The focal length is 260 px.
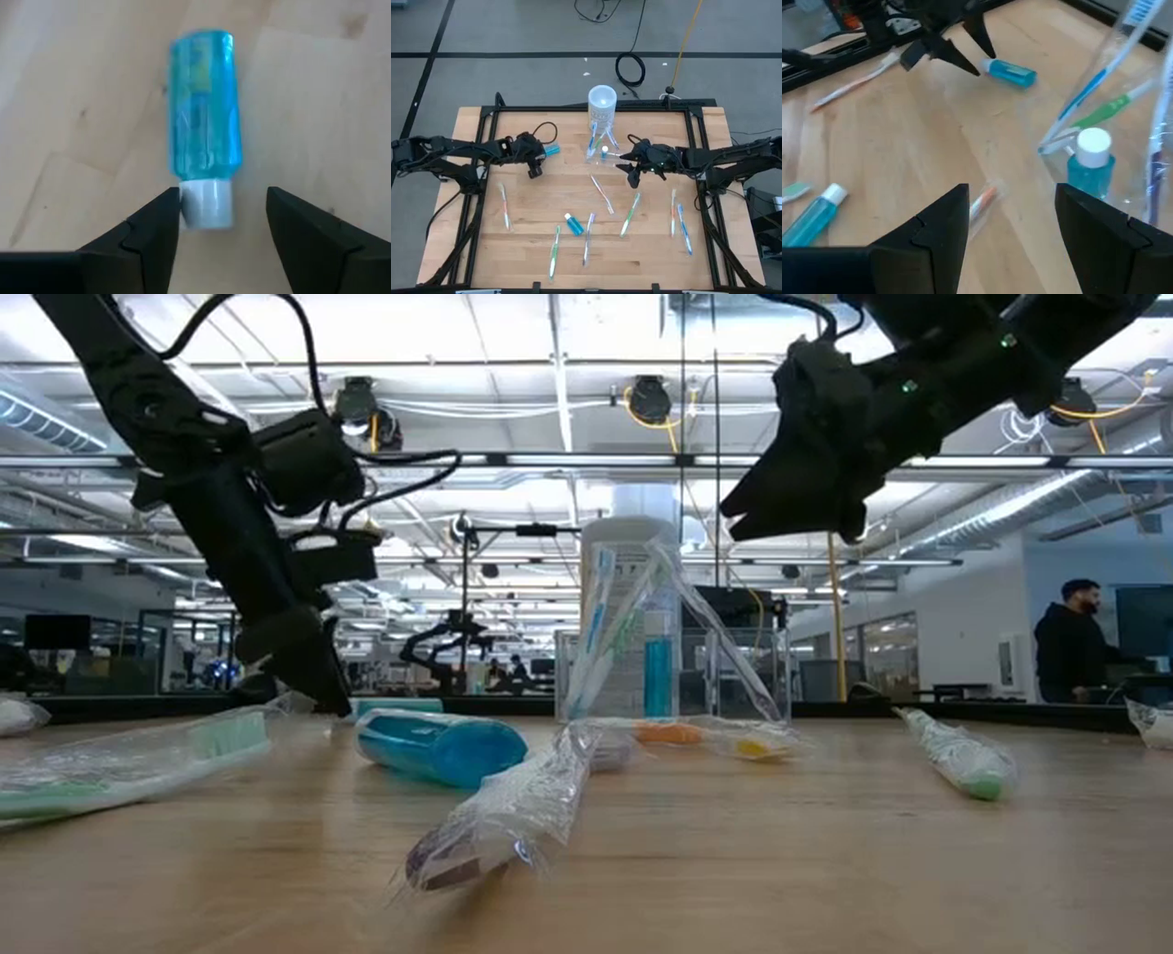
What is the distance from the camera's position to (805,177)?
0.366 meters

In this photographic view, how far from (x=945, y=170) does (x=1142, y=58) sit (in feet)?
1.042

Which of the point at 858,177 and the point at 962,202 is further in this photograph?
the point at 858,177

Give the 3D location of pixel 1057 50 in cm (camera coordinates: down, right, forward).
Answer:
(-15.7, 13.1, 42.5)

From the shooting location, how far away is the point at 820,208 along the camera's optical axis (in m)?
0.301

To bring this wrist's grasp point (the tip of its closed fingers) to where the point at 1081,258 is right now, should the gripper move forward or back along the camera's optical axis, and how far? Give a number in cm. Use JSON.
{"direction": "back", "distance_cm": 2.6}

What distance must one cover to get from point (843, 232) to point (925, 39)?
0.261 metres

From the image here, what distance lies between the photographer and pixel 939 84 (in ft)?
1.432

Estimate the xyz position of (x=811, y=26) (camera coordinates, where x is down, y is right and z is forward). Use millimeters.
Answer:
(-1262, -1748, 2821)

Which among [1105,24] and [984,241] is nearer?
[984,241]

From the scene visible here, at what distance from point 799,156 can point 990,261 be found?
32.9 cm

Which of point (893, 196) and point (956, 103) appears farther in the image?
point (956, 103)

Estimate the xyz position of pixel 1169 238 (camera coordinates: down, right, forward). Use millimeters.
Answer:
(22, 46, 61)

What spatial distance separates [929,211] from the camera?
0.078 meters

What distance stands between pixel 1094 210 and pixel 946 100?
13.67 inches

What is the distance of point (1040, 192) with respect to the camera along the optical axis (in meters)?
0.271

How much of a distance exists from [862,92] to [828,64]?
0.131 metres

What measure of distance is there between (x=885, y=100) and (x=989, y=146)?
216 millimetres

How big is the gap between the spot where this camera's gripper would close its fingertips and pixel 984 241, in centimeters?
16.0

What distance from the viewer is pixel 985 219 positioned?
266 millimetres

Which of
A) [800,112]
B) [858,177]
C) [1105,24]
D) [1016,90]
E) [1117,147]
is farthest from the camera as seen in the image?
[800,112]

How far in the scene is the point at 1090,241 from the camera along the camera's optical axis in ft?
0.251

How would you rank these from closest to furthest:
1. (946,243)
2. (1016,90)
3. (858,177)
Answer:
(946,243) → (858,177) → (1016,90)

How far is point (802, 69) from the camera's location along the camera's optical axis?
54.5 cm

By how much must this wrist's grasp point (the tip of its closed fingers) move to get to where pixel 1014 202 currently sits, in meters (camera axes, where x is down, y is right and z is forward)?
(0.037, 0.024, 0.162)

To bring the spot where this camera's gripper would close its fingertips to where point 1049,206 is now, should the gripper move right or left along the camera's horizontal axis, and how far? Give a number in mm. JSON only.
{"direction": "right", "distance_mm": 57}

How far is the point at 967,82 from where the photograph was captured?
421mm
